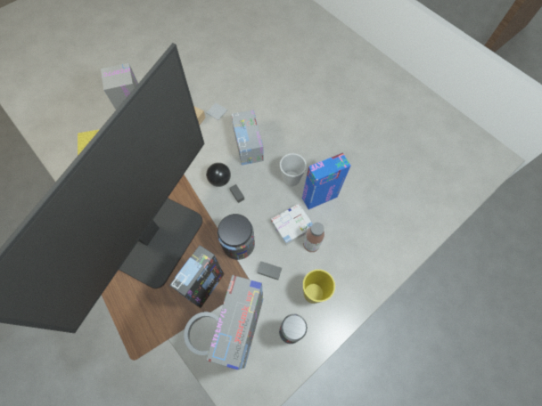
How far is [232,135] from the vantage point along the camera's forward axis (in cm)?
106.2

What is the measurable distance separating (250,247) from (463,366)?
1134 mm

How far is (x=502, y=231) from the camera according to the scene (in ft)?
5.453

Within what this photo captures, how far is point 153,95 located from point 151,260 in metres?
0.428

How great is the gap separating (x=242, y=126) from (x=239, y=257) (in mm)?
355

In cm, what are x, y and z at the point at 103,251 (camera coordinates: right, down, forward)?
(-33.5, 9.7, 72.0)

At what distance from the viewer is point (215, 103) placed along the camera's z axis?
1104 millimetres

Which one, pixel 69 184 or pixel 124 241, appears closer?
pixel 69 184

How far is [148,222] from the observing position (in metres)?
0.841

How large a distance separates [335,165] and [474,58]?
20.40 inches

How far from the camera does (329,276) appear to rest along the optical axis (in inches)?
31.44

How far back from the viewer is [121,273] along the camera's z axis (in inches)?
35.21

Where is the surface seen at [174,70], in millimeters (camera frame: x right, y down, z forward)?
(-182, -248, 677)

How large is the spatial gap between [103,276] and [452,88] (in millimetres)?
1071

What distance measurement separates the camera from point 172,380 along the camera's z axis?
140.0 centimetres

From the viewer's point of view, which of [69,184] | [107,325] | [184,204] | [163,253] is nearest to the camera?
[69,184]

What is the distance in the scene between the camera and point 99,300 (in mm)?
1520

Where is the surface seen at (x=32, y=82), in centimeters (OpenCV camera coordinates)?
(-75.3, -38.0, 113.5)

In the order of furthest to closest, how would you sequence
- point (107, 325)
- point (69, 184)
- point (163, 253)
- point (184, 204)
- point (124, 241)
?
point (107, 325), point (184, 204), point (163, 253), point (124, 241), point (69, 184)

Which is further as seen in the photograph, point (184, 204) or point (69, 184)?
point (184, 204)

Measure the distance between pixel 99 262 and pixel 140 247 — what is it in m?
0.190

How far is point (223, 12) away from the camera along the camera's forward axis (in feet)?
4.160
